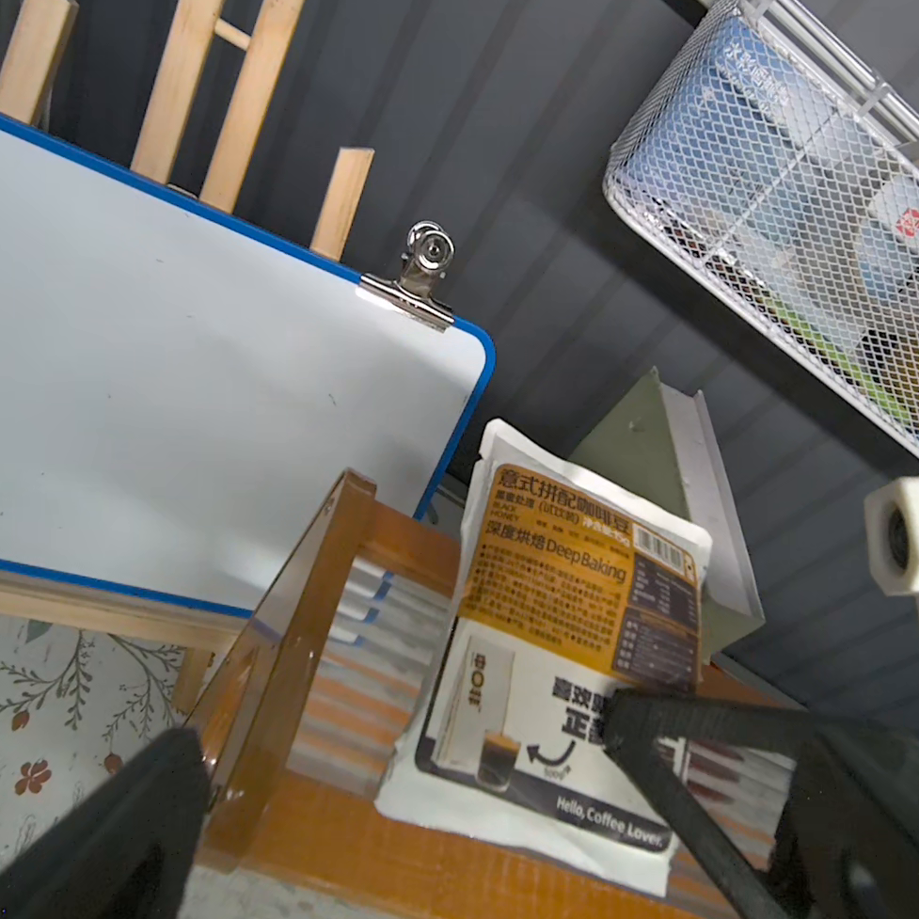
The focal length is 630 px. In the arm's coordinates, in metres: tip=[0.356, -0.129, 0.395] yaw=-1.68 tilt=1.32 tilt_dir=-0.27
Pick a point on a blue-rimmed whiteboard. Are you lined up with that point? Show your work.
Blue-rimmed whiteboard: at (86, 388)
Where the gripper would land if lowered straight down: (286, 878)
Error right in the picture ≈ -0.108 m
Error up in the picture ≈ 0.189 m
Picture right, in the arm's axes = (cos(yaw), sin(yaw)) = (cos(-1.68), sin(-1.68)) = (-0.109, -0.994)
Picture up, in the arm's axes = (-sin(yaw), cos(yaw)) = (0.994, -0.109)
Move = error right × picture right + error up × picture up = -0.108 × (-0.109, -0.994) + 0.189 × (0.994, -0.109) = (0.200, 0.087) m
New position = tip + move = (0.356, -0.129) + (0.200, 0.087) = (0.556, -0.042) m
Distance to move = √(0.200² + 0.087²) = 0.218 m
Lined up (within 0.02 m)? 0.218 ≥ 0.02, so no
